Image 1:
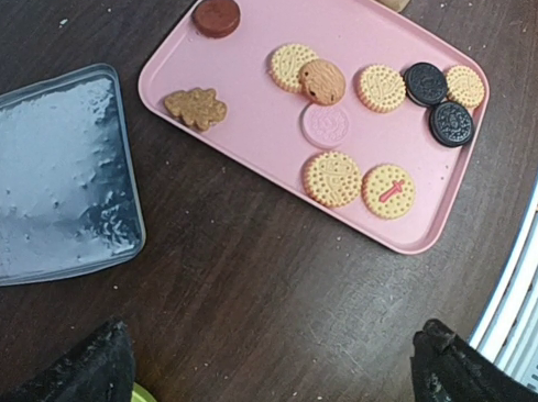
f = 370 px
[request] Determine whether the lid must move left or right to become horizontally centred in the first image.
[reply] Right
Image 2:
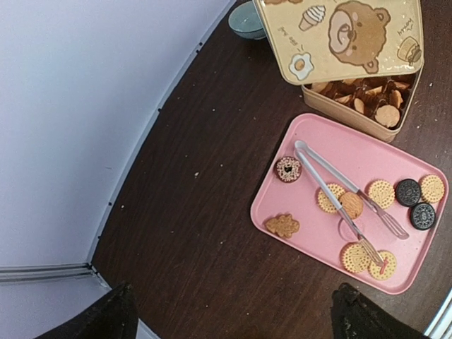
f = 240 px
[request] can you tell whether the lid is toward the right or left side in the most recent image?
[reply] Right
